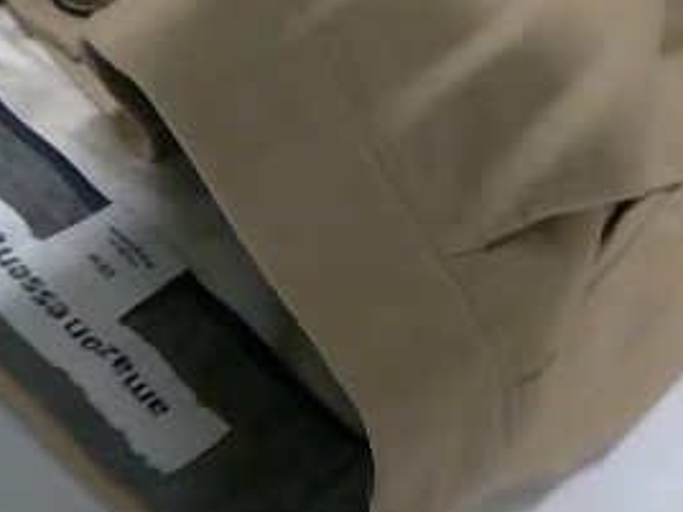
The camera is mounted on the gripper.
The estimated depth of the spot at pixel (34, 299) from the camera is 18.4 centimeters.
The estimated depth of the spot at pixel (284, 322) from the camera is 20.9 centimeters.
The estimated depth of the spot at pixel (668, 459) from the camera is 23.4 centimeters.
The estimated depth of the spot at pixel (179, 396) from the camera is 18.4 centimeters.
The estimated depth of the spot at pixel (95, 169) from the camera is 21.2 centimeters.
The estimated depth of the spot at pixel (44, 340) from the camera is 17.9 centimeters.
